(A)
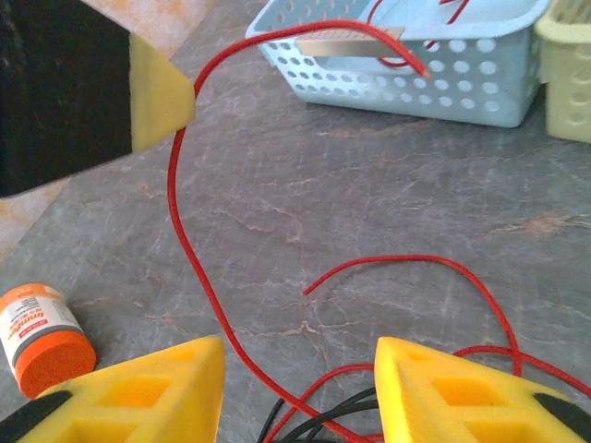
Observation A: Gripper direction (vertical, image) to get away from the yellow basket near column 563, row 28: down.
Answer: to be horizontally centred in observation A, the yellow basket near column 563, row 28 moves left.
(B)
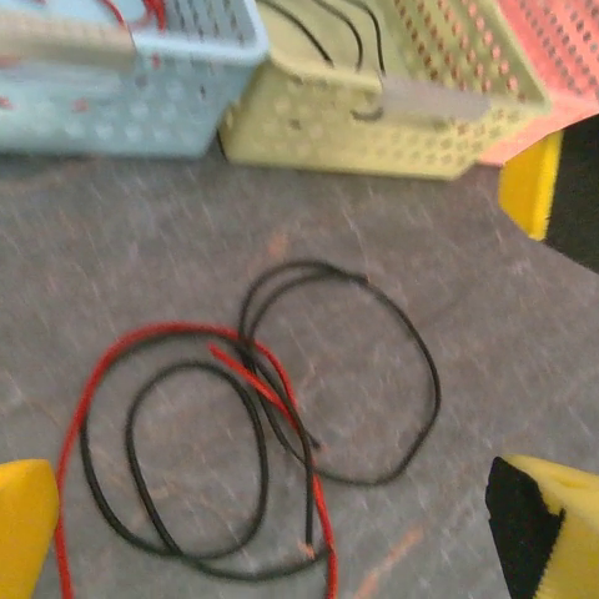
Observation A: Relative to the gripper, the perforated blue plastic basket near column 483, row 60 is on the right.
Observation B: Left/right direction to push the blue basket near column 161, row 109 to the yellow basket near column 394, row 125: right.
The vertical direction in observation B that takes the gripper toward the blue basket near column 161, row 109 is up.
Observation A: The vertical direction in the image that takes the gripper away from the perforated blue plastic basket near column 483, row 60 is down.
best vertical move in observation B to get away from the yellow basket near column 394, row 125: down
